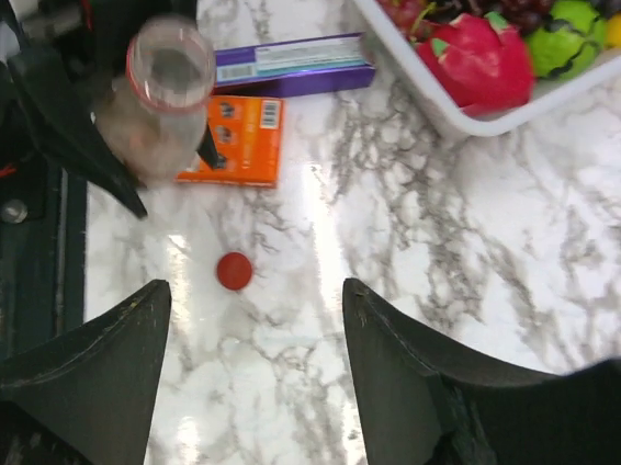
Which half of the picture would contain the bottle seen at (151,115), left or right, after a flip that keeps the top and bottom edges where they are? Right.
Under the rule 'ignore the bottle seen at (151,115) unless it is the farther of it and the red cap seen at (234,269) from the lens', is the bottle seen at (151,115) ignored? Yes.
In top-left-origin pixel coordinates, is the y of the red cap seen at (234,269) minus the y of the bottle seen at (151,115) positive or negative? Positive.
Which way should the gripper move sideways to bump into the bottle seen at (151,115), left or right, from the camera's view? Left.
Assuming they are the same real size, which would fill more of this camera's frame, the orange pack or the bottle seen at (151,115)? The bottle.
